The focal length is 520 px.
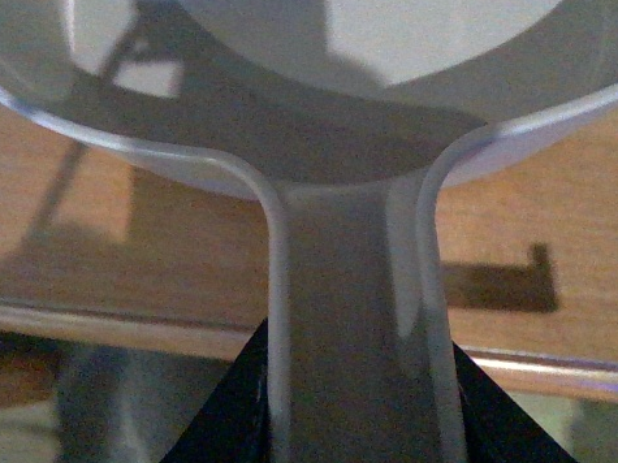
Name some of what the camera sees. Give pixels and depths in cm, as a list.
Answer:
- dustpan (355, 64): 17.2 cm

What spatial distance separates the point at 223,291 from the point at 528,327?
101 millimetres

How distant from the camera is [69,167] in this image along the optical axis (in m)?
0.19

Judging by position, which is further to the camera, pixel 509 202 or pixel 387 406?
pixel 509 202

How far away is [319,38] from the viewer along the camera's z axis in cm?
17.6

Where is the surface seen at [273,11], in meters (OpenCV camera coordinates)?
(-0.012, -0.077, 0.180)

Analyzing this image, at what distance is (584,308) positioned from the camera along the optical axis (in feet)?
0.55

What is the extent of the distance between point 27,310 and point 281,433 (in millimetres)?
144

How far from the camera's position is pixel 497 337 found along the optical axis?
0.17 metres

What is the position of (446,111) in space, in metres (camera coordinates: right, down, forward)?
(0.043, -0.037, 0.160)

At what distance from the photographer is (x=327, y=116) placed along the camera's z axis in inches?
6.57

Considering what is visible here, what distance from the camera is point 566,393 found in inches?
6.47

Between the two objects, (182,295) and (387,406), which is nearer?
(387,406)

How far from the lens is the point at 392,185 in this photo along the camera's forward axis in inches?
3.80

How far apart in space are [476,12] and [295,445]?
0.495 ft

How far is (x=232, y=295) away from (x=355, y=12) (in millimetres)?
105

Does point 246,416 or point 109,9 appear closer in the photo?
point 246,416

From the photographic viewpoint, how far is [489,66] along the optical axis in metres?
0.16
